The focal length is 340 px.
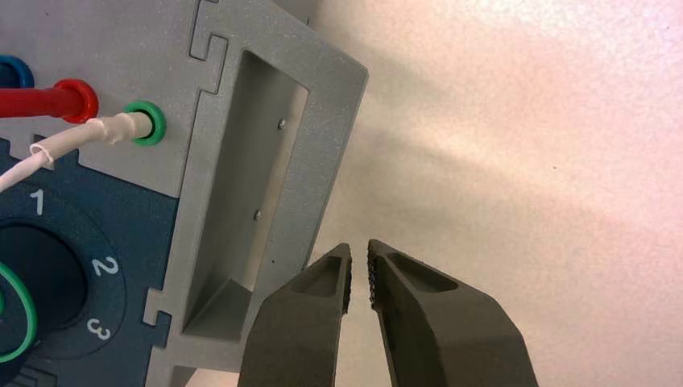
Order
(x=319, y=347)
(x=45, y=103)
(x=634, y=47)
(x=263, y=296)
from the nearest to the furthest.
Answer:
(x=319, y=347) < (x=45, y=103) < (x=263, y=296) < (x=634, y=47)

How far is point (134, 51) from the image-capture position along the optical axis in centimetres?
10.2

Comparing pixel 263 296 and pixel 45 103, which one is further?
pixel 263 296

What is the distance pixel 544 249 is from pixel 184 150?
19.1 centimetres

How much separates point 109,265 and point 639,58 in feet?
0.822

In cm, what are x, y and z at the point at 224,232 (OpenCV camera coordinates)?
(-4.5, 1.5, 13.9)

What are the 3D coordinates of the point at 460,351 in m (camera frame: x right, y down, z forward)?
(0.025, 0.032, 0.070)

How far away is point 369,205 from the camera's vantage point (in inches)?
7.74

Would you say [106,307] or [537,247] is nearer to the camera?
[106,307]

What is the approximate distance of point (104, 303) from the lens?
12.7cm

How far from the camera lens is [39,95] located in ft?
0.302

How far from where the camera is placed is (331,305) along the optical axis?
8.2cm

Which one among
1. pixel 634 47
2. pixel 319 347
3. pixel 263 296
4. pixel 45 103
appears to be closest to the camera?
pixel 319 347

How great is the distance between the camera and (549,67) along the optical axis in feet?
0.558

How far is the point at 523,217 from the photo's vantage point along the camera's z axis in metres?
0.189

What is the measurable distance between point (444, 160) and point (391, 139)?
3.1cm

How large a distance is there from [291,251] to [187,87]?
6.0cm

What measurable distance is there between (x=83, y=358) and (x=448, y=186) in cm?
18.5

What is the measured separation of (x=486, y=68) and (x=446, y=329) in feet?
0.483

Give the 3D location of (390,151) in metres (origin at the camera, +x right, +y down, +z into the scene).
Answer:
(0.030, -0.024, 0.188)

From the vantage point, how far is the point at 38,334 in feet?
0.368

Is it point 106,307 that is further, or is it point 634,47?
point 634,47

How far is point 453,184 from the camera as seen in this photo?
0.188 m
